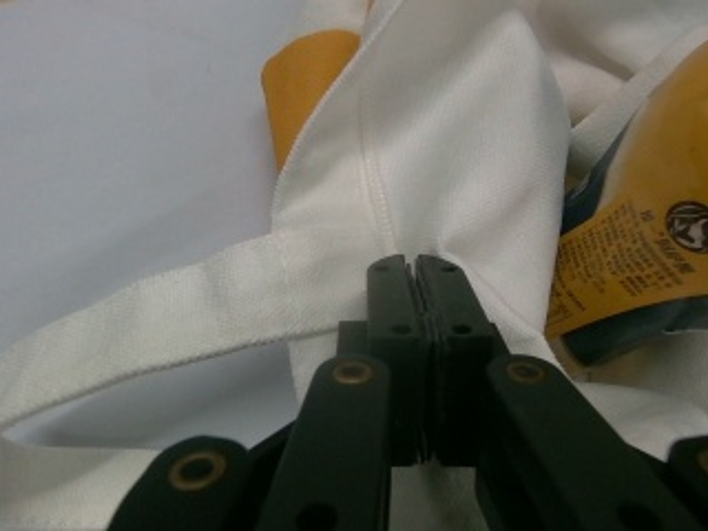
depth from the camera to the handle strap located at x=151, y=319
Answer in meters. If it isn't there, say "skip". The handle strap located at x=151, y=319 sits about 0.091 m away.
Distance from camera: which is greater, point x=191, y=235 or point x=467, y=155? Point x=191, y=235, it's more distant.
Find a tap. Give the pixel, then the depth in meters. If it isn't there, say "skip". skip
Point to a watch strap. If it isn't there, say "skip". skip
